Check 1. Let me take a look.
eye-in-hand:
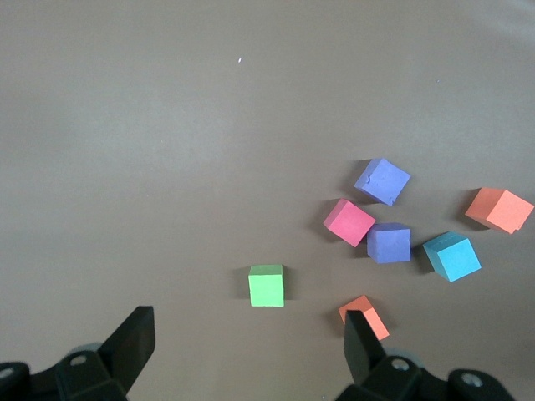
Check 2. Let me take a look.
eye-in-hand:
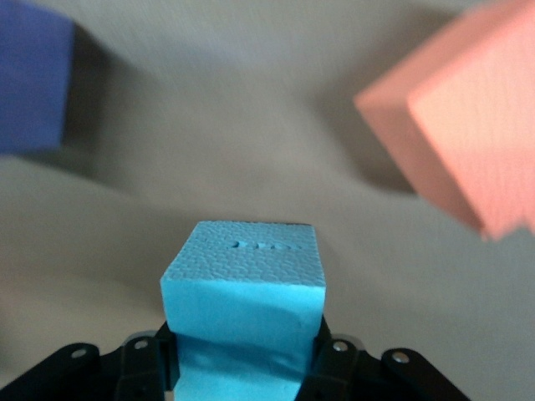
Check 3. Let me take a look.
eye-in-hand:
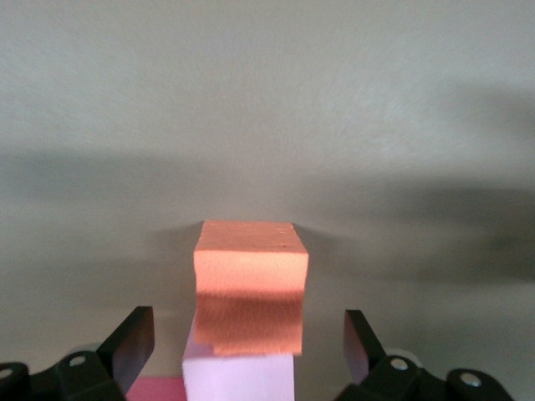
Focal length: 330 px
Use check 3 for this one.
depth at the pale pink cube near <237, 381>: 0.180m
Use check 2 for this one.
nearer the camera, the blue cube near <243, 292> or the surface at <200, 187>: the blue cube near <243, 292>
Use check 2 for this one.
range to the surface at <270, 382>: 0.132m
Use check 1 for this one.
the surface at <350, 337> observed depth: 0.140m
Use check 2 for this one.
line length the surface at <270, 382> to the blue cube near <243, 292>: 0.045m
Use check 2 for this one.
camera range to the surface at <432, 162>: 0.107m
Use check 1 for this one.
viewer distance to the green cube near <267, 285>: 0.580m
